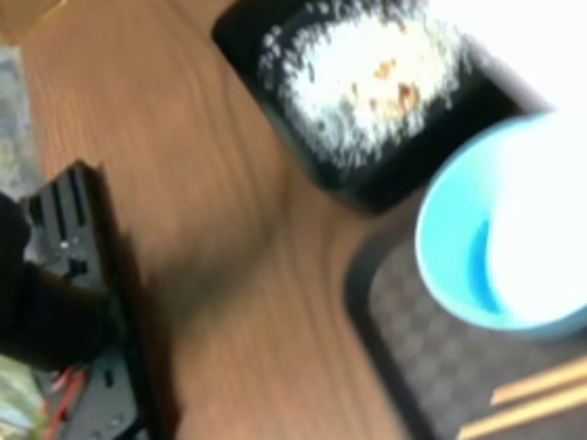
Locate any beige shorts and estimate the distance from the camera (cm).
No beige shorts in view, so I can't say.
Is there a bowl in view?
Yes
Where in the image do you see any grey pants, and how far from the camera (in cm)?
I can't tell, because I don't see any grey pants.
